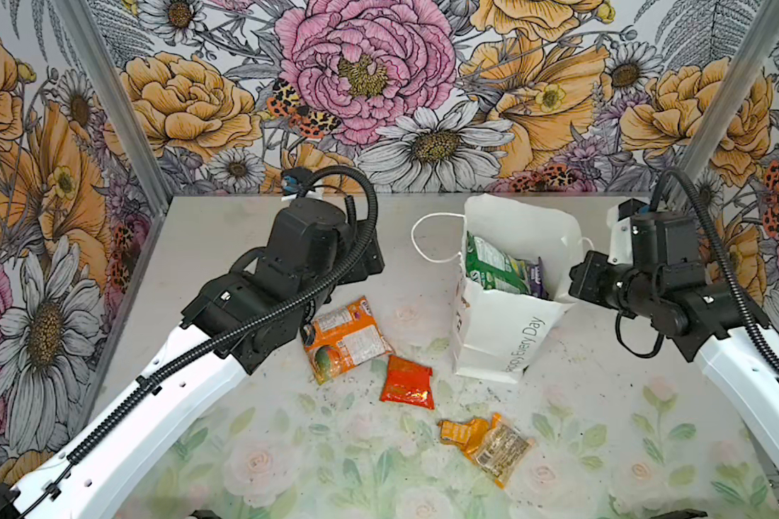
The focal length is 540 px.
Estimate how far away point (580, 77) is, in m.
1.04
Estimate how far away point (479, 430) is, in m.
0.88
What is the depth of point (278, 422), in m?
0.89
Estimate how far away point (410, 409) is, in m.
0.91
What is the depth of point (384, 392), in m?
0.93
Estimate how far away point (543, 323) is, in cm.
77.9
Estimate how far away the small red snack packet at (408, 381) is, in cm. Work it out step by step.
Physical span: about 9.2 cm
Endpoints: (381, 377), (434, 385)
Span in pixels = sqrt((434 - 381)^2 + (385 - 377)^2) = 54 px
Distance from the camera = focal length * physical span / span in pixels = 540 * 9.2 / 54 = 92.0 cm
